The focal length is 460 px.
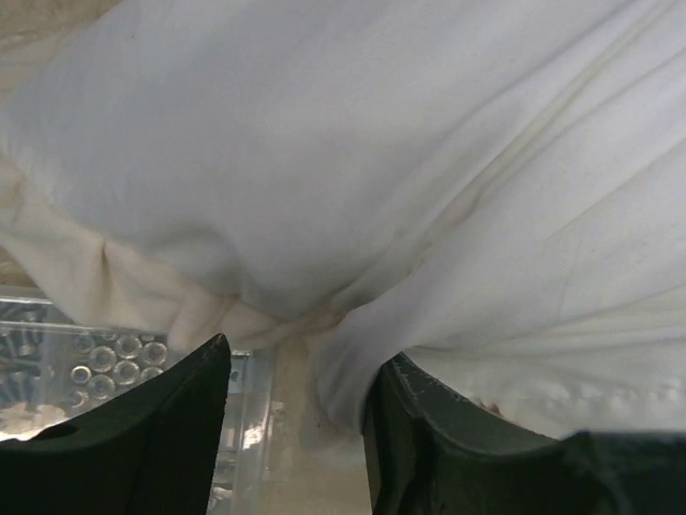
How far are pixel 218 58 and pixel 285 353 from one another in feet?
0.53

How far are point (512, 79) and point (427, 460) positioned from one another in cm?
13.0

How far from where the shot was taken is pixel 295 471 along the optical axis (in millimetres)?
269

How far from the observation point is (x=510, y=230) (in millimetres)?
154

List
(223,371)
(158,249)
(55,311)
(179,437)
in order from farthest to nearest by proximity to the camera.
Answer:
(55,311) > (158,249) > (223,371) > (179,437)

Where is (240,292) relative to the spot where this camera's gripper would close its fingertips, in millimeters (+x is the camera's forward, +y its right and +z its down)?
(36, -27, -12)

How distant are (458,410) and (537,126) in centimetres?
11.0

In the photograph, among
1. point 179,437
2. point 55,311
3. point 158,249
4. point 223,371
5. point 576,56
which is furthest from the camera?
point 55,311

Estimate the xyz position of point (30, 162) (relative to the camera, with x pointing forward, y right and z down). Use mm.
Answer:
(178, -125, -38)

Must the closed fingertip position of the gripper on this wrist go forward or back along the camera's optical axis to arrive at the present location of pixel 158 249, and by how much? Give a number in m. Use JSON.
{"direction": "forward", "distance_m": 0.030}

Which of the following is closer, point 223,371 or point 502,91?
point 223,371

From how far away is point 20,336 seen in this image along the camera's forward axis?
0.21 meters

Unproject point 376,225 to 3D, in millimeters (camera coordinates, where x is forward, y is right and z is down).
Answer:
(159, 11, -11)

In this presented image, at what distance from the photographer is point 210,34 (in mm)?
157

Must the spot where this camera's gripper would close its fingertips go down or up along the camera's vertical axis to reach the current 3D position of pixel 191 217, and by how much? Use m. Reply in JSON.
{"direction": "up", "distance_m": 0.040}

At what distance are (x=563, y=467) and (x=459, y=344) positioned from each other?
133mm

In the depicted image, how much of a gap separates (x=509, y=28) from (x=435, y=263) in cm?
8.0

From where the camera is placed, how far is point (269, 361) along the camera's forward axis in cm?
25.6

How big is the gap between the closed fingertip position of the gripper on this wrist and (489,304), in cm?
6.4

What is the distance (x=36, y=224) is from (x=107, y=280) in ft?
0.12

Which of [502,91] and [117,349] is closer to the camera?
[502,91]

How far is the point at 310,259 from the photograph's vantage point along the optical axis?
16.4 centimetres

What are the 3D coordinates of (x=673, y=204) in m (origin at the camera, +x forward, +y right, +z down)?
(0.163, 0.114, -0.018)

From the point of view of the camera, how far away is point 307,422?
0.882 feet

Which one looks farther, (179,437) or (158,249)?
(158,249)

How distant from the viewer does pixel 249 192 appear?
160 mm

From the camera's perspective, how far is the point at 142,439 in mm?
70
